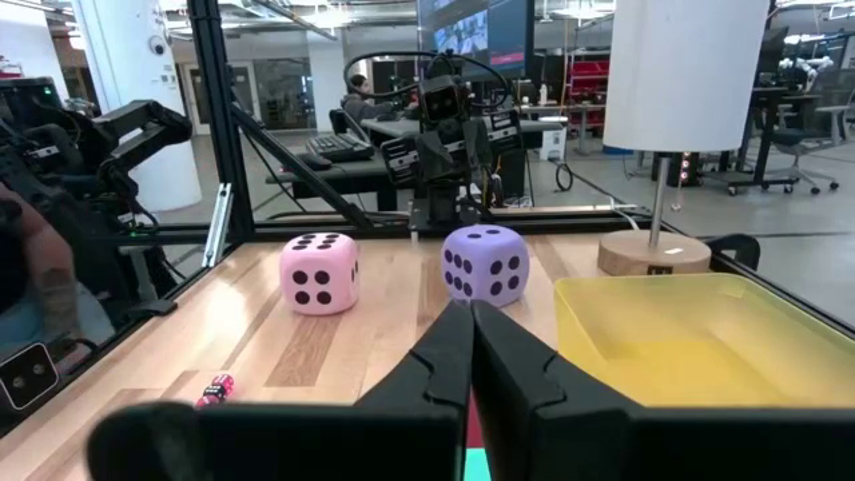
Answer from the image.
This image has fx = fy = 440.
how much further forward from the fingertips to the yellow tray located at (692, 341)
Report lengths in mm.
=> About 274 mm.
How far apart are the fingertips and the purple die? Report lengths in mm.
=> About 383 mm.
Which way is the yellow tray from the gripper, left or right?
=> Right.
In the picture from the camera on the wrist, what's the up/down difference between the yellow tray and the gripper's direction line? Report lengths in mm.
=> Down: 189 mm.
